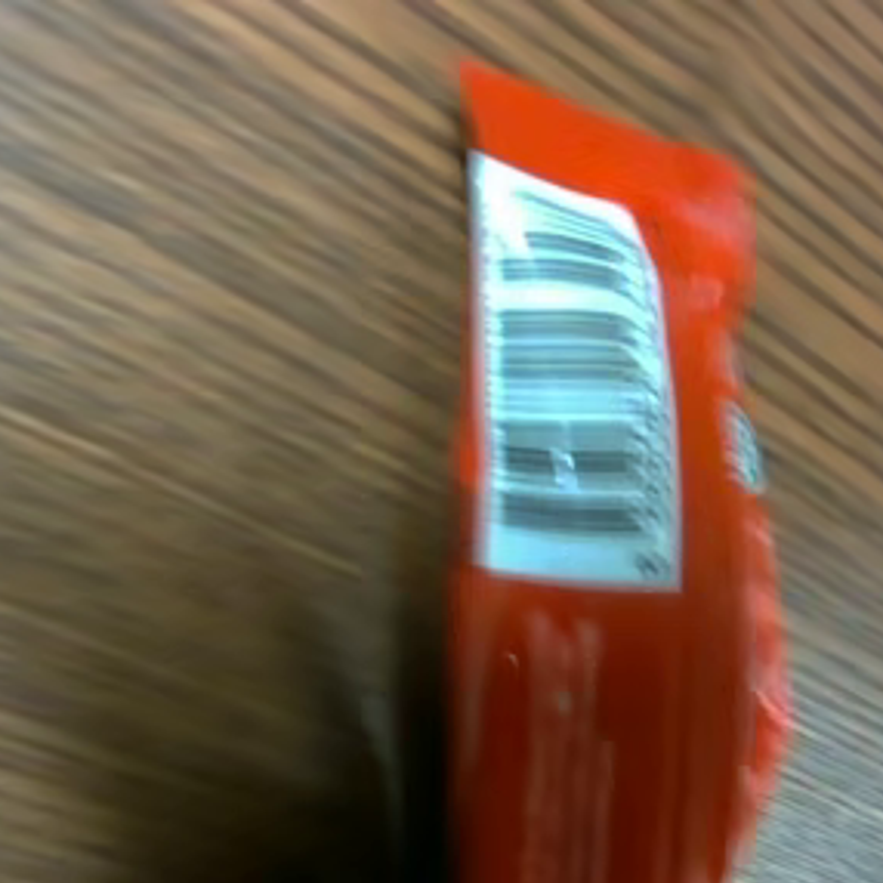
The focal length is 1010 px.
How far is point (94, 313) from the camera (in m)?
0.082
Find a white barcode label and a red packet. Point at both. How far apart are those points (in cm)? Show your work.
White barcode label: at (578, 514), depth ≈ 8.8 cm
Red packet: at (619, 665), depth ≈ 8.8 cm
Difference across the image ≈ 1.4 cm
Depth difference = 8.8 - 8.8 = 0.0 cm
Straight-line distance = sqrt(difference across the image^2 + depth difference^2) = sqrt(1.4^2 + 0.0^2) = 1.4 cm
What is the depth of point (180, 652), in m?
0.090
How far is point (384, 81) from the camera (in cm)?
8.6
